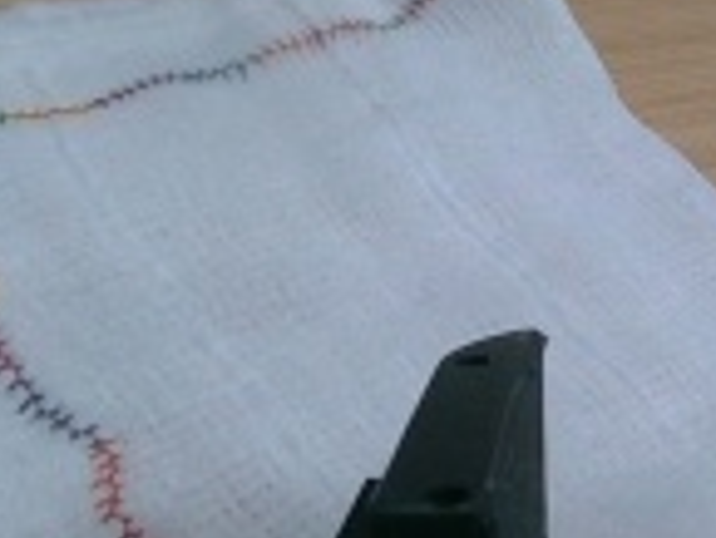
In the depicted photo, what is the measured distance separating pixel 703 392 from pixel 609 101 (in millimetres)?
73

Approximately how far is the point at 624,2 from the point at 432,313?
110 mm

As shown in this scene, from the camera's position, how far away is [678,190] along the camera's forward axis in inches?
7.71

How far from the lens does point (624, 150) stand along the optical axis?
20.4 centimetres

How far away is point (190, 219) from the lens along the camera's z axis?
188 millimetres

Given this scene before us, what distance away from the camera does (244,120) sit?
0.669ft

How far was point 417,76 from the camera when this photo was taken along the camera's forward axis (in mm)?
214

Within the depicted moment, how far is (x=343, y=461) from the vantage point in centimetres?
15.6

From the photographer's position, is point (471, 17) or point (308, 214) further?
point (471, 17)

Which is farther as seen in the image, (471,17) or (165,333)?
(471,17)

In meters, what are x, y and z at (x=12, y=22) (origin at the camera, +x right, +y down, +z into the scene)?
(-0.059, -0.043, 0.216)

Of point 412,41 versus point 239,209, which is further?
point 412,41

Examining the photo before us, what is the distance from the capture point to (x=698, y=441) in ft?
0.525

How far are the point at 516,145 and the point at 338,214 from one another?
0.123 feet

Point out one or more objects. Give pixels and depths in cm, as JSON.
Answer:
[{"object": "cloth", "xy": [313, 264], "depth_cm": 18.2}]

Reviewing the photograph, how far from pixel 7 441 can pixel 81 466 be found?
0.035 ft

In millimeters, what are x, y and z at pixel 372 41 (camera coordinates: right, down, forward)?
(4, -44, 220)

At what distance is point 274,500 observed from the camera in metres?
0.151
